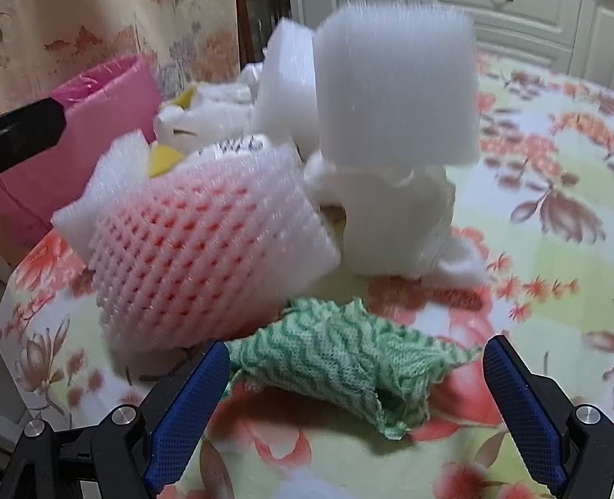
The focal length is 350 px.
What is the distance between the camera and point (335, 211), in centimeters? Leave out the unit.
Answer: 21.4
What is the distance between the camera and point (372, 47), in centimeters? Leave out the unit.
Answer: 11.8
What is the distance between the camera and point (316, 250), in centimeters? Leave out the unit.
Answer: 13.8
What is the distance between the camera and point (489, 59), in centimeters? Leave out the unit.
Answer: 38.6
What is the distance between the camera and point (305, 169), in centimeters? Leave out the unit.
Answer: 19.7
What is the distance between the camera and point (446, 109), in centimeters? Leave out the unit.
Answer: 12.7
